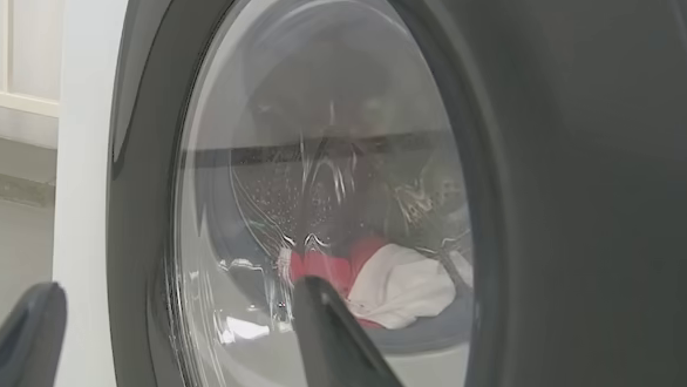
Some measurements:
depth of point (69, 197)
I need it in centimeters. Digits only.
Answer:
50.4
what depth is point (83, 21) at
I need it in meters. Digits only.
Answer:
0.456
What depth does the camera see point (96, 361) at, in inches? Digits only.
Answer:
22.0
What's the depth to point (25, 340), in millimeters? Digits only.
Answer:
77
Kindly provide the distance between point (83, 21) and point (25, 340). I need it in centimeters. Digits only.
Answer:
44.7
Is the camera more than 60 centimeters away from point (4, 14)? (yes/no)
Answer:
Yes.
